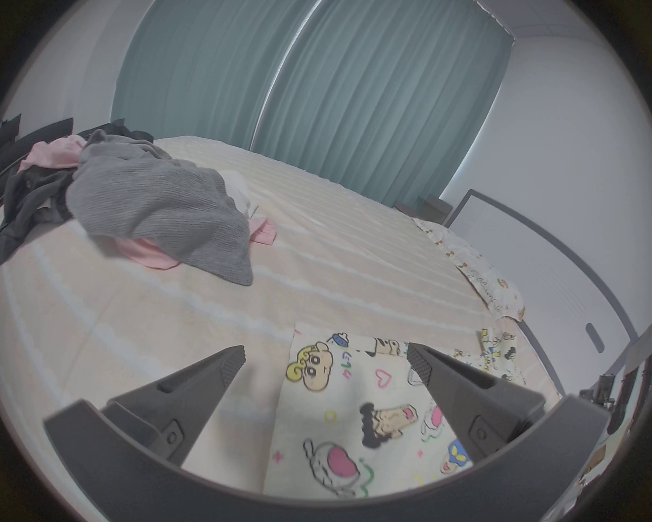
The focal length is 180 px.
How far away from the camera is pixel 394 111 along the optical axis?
3.293 ft

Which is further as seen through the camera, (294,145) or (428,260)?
(294,145)

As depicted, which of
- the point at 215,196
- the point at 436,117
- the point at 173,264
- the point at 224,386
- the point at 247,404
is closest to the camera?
the point at 224,386

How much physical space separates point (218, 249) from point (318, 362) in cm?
16.9

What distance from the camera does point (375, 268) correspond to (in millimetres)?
360

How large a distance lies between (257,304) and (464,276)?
0.79 metres

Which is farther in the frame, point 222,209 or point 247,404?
point 222,209

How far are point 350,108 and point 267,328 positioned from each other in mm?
1443

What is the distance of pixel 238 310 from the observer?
169 millimetres

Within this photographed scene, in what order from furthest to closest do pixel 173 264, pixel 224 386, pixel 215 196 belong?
pixel 215 196 > pixel 173 264 > pixel 224 386

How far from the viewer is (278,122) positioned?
1018 millimetres

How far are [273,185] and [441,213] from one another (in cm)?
134.5

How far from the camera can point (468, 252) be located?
685 millimetres

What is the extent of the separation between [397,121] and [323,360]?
155.5 centimetres

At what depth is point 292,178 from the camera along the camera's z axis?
71.4 cm

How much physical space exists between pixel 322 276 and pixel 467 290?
0.57m

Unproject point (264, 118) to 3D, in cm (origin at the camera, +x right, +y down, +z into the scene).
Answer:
(-42.4, -100.8, 98.9)

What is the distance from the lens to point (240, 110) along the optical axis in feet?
3.03

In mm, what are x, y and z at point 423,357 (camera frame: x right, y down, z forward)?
(49, 47, 73)

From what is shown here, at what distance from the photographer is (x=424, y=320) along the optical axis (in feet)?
0.93

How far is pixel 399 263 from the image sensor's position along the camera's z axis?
0.43 metres

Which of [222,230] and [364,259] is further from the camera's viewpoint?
[364,259]

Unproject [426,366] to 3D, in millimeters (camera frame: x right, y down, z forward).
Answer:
(49, 51, 71)
